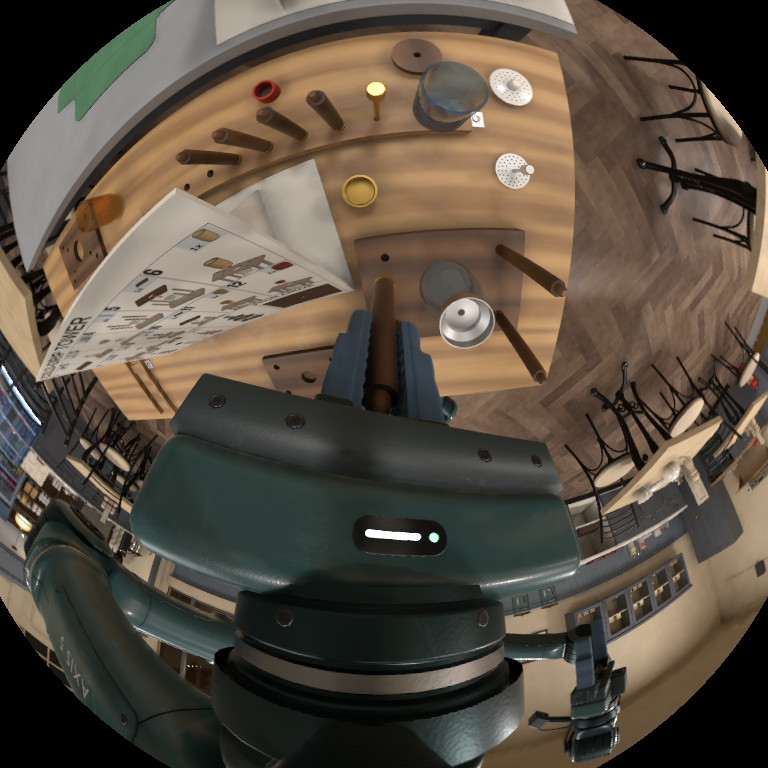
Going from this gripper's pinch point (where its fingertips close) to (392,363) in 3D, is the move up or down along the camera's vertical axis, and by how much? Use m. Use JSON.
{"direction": "down", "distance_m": 0.022}

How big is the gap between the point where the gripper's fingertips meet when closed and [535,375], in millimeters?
183

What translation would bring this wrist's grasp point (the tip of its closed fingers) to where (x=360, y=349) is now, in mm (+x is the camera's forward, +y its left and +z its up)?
(-38, 9, -16)

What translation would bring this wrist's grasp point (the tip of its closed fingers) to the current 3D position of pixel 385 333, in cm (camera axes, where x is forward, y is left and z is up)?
(-1.7, -0.2, -0.5)

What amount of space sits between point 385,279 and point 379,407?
136mm

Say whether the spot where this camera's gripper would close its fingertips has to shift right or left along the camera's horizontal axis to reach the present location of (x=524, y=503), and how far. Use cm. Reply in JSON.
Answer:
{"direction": "right", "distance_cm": 3.8}

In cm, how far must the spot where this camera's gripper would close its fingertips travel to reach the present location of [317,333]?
27.8

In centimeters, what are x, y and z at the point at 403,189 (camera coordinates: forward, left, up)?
(26.4, -2.4, 23.9)

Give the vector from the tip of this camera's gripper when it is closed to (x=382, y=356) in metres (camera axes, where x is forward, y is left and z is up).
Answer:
(-0.033, -0.001, -0.018)

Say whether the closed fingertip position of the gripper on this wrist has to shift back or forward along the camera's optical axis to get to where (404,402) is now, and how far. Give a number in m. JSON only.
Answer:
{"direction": "back", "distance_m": 0.051}

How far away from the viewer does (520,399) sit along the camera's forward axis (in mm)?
1478

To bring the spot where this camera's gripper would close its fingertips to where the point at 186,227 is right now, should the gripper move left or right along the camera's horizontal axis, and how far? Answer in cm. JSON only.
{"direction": "left", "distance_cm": 9.3}

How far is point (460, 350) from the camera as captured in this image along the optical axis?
0.419 meters

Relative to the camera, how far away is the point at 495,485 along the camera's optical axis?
60mm

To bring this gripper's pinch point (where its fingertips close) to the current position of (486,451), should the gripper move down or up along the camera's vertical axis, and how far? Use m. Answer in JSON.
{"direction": "down", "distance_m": 0.049}

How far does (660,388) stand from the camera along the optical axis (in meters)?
1.396

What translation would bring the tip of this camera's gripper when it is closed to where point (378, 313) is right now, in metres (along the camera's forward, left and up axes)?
(0.001, 0.002, 0.010)

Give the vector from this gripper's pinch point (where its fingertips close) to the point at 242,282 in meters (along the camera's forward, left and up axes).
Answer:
(0.044, 0.121, 0.057)
